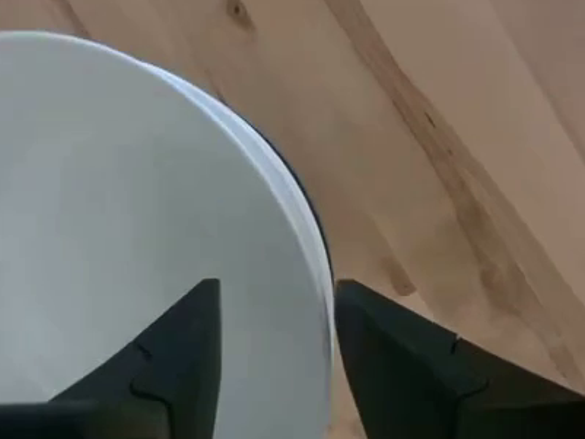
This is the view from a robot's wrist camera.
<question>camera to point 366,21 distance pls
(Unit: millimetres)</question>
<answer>218 millimetres</answer>
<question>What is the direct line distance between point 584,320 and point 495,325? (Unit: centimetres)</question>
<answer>3.8 centimetres</answer>
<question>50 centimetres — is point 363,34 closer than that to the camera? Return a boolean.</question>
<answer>true</answer>
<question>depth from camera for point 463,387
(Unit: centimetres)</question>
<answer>6.4 centimetres</answer>
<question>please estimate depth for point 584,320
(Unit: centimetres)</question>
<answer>22.7 centimetres</answer>
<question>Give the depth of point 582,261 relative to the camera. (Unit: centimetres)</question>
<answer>22.4 centimetres</answer>
